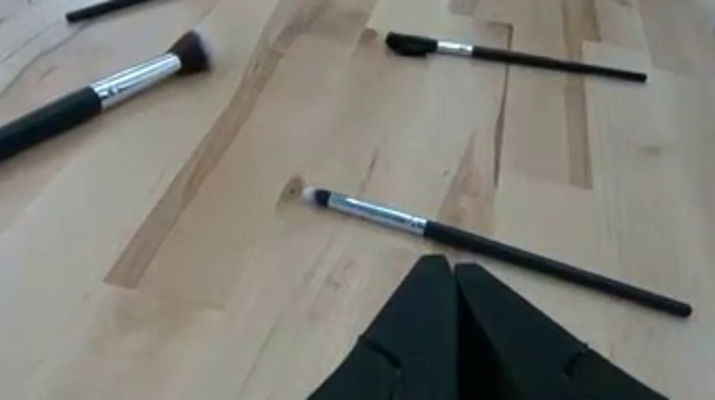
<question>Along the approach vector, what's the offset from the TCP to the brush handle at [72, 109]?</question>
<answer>Roughly 17.7cm ahead of the tips.</answer>
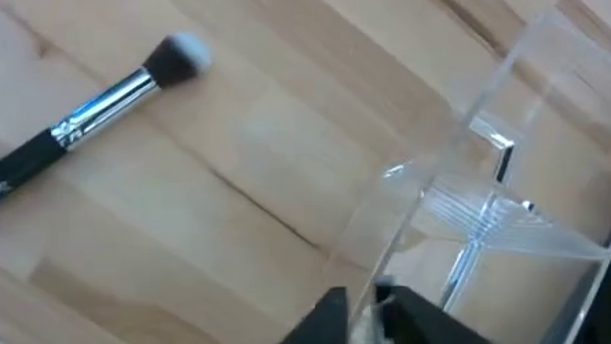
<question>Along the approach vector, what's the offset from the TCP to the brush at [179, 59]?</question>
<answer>Roughly 10.4cm ahead of the tips.</answer>
